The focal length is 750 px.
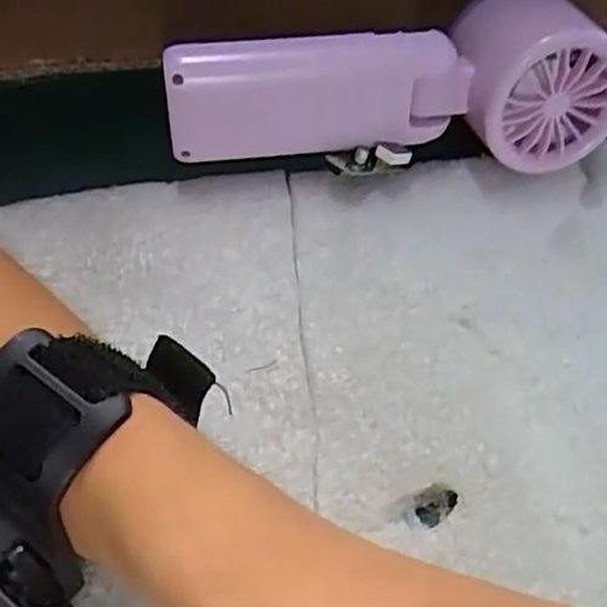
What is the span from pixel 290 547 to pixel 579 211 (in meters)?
0.192

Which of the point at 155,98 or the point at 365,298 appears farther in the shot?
the point at 155,98

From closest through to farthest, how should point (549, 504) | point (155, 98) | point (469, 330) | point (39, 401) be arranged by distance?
1. point (39, 401)
2. point (549, 504)
3. point (469, 330)
4. point (155, 98)

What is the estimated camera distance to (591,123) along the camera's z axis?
288 mm

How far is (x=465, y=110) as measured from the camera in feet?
0.959

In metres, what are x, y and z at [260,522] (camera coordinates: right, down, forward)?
(-0.009, 0.046, 0.156)

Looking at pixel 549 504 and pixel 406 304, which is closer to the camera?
pixel 549 504

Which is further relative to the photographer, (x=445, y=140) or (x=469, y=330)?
(x=445, y=140)

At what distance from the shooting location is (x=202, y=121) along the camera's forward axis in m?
0.274

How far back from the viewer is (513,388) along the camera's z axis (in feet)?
0.799

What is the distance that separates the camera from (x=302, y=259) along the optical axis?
0.884 ft

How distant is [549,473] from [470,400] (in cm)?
3.3

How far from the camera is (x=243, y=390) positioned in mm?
239

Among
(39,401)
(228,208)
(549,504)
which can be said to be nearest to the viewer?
(39,401)

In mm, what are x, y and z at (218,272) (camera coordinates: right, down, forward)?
(-30, -11, 264)

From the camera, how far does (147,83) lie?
13.81 inches

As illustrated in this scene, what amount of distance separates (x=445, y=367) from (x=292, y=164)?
0.336 feet

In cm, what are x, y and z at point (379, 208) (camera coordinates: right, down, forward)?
(2.9, -3.6, 28.6)

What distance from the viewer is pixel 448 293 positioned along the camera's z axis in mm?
263

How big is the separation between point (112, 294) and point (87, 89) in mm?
134

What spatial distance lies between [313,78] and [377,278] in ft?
0.250

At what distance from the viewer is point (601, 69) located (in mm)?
273

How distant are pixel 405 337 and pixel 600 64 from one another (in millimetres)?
122
